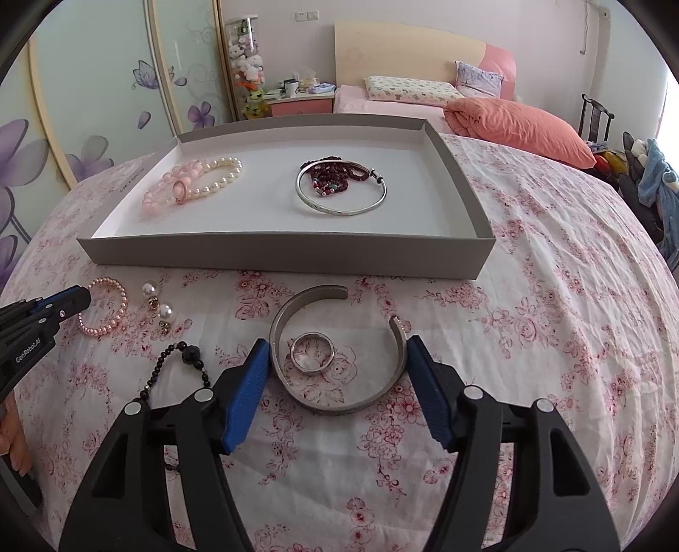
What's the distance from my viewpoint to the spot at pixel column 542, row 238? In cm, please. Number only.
16.9
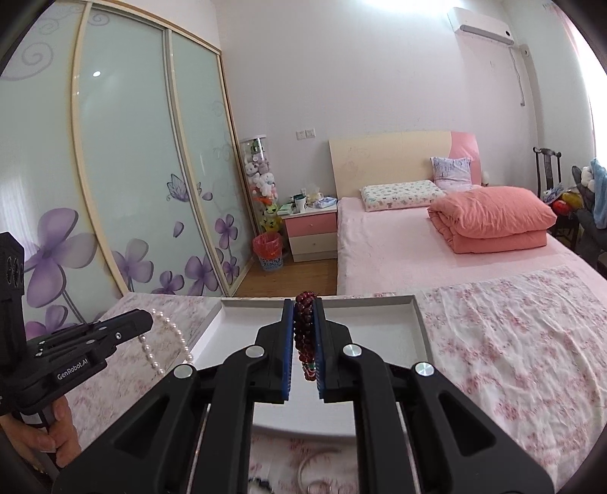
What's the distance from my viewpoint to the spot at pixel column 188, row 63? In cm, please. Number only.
124.8
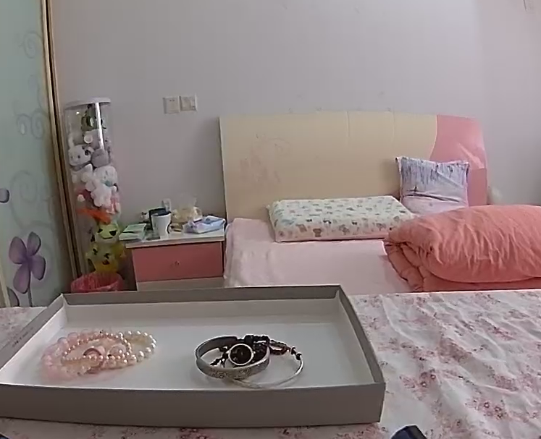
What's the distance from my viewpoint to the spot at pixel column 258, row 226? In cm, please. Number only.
219.0
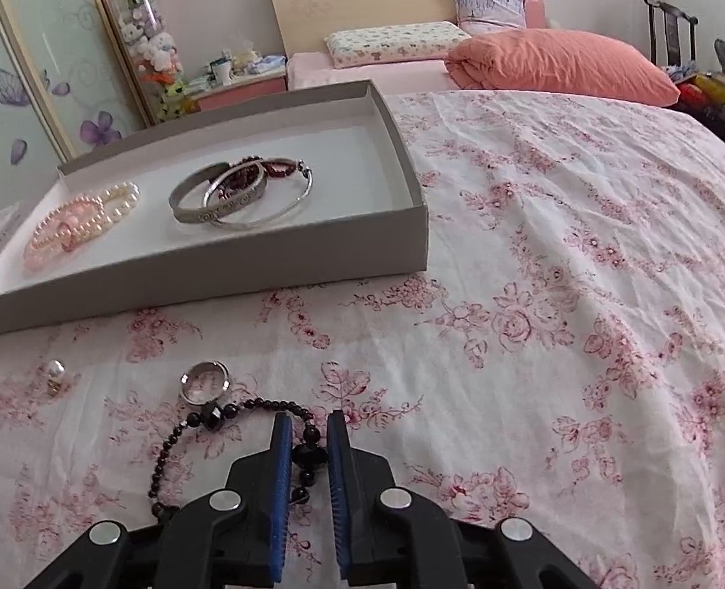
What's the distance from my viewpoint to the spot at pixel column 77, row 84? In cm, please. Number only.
121.7
